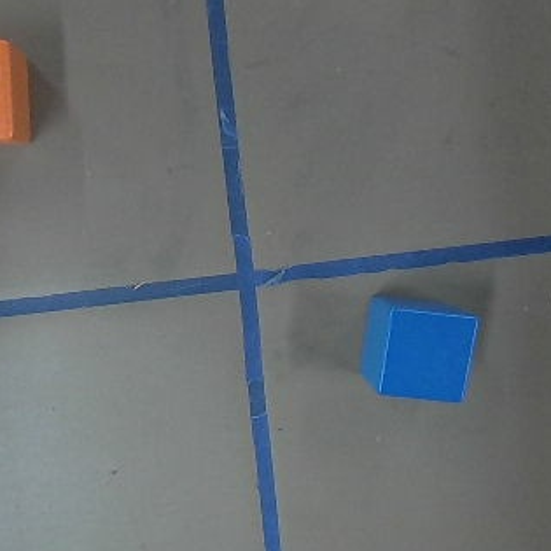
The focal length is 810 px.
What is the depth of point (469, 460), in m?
0.514
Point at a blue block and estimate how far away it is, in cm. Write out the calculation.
Pixel: (420, 343)
Endpoints: (364, 343), (471, 357)
Span in the image = √((471 - 364)² + (357 - 343)²) = 108 px
True span ≈ 6.4 cm
Distance = focal length · true span / span in the image = 810 · 6.4 / 108 = 48.0 cm
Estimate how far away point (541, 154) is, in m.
0.476
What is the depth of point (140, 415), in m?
0.503
